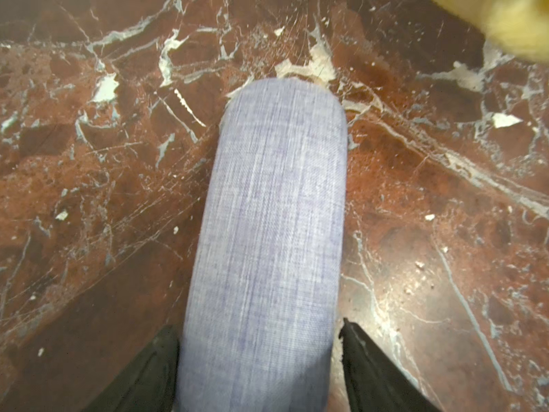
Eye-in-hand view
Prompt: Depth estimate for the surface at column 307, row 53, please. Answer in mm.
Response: 154 millimeters

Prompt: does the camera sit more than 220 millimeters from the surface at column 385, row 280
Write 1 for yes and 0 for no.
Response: 0

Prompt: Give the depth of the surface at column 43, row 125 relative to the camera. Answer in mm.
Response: 134 millimeters

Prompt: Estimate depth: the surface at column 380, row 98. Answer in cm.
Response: 14.9 centimeters

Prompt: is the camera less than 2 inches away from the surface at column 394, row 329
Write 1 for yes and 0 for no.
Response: 0

